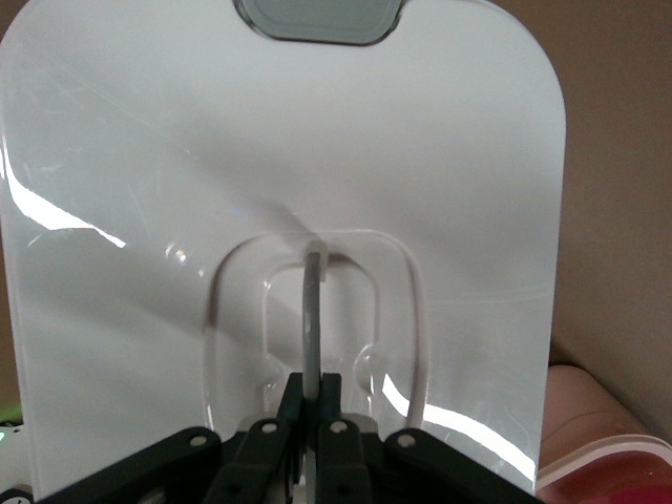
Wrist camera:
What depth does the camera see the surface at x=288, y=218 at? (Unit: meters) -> Maybe 0.19 m.
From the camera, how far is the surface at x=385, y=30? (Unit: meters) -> The camera is 0.17 m from the surface at x=385, y=30.
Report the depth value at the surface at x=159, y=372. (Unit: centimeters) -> It's 19 cm away.
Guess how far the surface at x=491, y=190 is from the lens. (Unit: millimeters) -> Depth: 193 mm.
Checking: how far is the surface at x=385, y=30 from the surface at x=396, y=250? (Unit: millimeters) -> It's about 96 mm.
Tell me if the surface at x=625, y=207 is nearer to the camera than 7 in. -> no
